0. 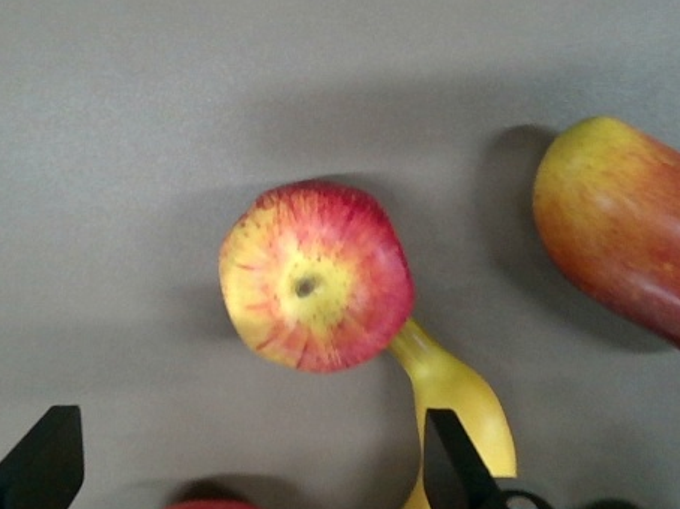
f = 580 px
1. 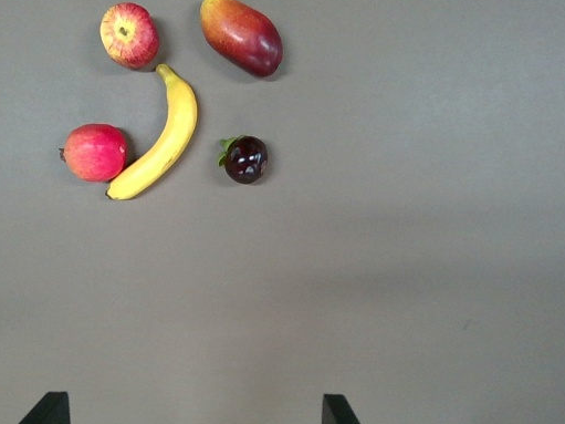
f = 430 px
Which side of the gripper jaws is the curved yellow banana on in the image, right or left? left
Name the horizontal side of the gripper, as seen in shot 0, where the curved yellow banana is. right
